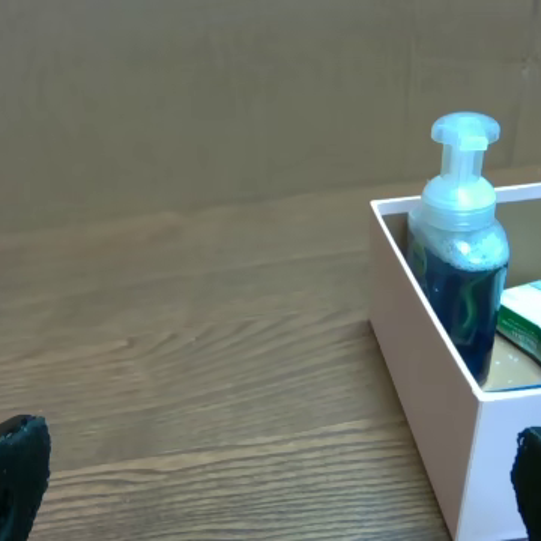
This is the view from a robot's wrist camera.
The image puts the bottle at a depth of 0.279 m.
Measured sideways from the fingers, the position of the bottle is 0.101 m to the right.
